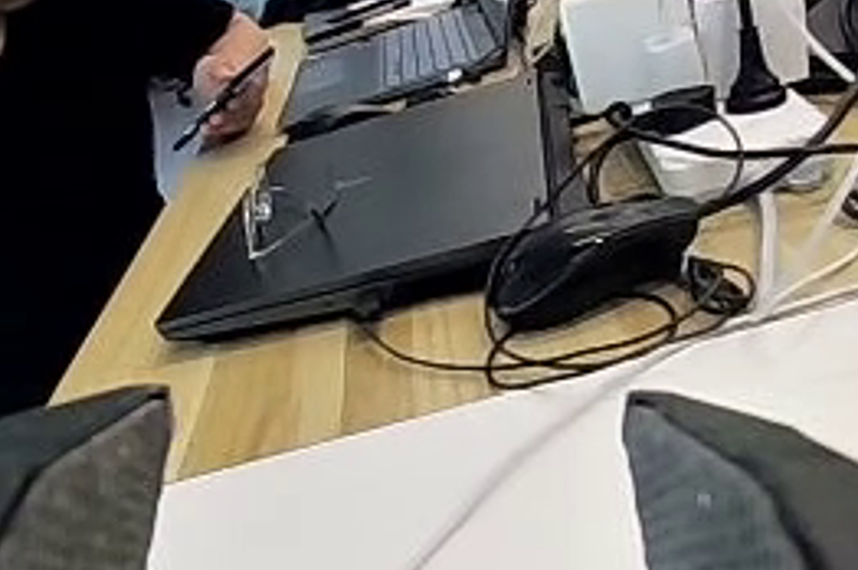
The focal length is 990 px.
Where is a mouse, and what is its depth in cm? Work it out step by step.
Position in the image: (597, 257)
Endpoints: (492, 301), (698, 215)
Size in pixels = sqrt((698 - 492)^2 + (301 - 215)^2) = 223 px
Real size: about 9.8 cm
Depth = focal length * real size / size in pixels = 990 * 9.8 / 223 = 43.5 cm
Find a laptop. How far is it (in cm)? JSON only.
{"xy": [460, 44], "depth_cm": 82.7}
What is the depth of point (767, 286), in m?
0.38
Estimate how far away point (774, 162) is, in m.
0.47
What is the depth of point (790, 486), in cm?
7.0
